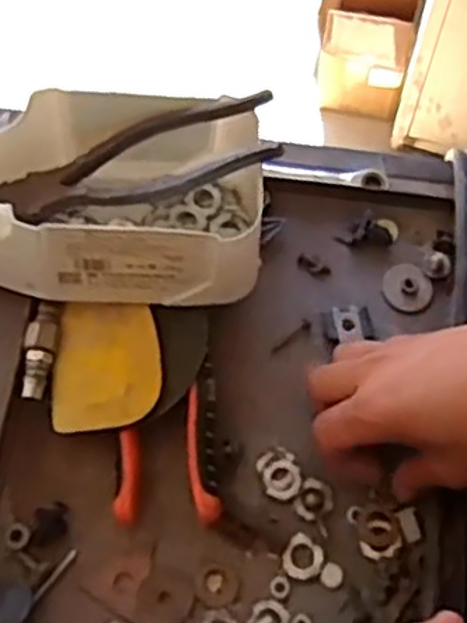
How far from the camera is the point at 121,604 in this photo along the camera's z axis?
46.2cm

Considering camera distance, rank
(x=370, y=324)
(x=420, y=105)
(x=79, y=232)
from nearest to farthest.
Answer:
(x=79, y=232), (x=370, y=324), (x=420, y=105)

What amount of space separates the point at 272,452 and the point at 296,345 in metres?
0.065

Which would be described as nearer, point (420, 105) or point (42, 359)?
point (42, 359)

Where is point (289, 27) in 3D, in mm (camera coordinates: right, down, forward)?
(122, -618, 1810)

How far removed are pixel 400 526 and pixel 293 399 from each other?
9.2cm

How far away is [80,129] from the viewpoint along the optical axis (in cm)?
45.9

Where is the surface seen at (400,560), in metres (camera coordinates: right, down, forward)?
(0.089, 0.132, 0.467)

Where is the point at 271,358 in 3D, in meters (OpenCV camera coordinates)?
(0.023, 0.027, 0.511)

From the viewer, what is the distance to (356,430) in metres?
0.425

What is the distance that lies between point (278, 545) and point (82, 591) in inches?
4.12

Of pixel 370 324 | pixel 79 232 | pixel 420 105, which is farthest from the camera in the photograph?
pixel 420 105

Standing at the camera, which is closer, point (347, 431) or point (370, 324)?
point (347, 431)

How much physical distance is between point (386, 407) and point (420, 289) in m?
0.132

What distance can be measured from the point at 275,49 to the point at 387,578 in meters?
1.566

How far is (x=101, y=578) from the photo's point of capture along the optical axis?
0.467m

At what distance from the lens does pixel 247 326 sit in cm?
51.3

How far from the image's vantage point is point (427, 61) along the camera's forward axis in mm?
1354

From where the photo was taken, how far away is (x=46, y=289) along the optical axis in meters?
0.467

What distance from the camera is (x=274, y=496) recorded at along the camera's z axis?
0.480m

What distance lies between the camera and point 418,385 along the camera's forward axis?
16.05 inches

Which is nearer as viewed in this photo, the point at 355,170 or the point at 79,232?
the point at 79,232

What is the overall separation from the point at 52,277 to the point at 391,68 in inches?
47.14
